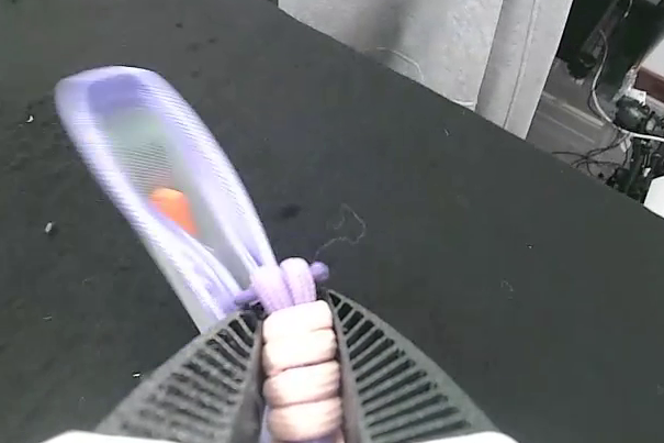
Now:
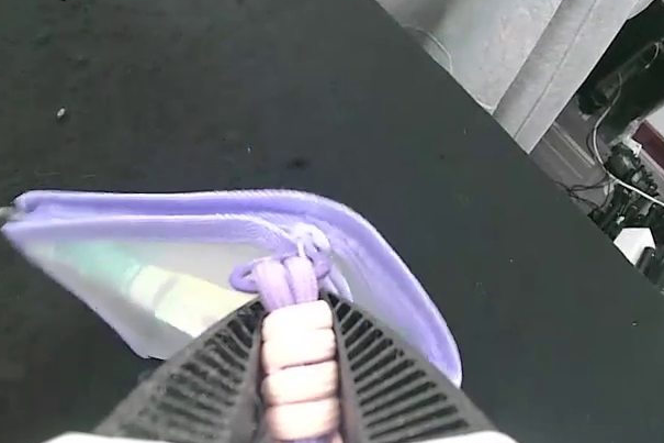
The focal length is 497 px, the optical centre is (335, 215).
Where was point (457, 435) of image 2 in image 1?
on the gripper
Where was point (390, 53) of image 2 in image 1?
[352, 79]
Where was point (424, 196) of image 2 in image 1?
[424, 207]
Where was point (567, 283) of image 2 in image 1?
[601, 254]
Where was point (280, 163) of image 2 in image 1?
[271, 216]
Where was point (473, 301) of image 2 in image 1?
[506, 301]
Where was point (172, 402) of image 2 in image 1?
on the gripper
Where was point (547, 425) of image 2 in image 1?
[625, 412]
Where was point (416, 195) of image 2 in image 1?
[416, 208]
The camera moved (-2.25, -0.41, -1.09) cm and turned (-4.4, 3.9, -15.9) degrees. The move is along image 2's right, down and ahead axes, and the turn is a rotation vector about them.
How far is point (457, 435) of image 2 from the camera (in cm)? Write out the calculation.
In image 1: it moves with the camera, so can't triangulate
Estimated depth: about 8.1 cm
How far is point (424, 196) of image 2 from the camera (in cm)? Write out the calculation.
In image 1: (424, 207)
Lens distortion: small
Corrected for the turn = (424, 207) rotated by (4.4, -3.9, 15.9) degrees = (394, 189)
Shift in x = 394 - 424 = -30 px
Pixels from centre = 394 - 335 = 59 px
Depth = (focal length * move right - pixels from centre * move ahead) / shift = (497 * (-2.25) - 59 * (-1.09)) / (-30) = (-1118.25 - (-64.31)) / (-30) = -1053.94 / (-30) = 35.1 cm
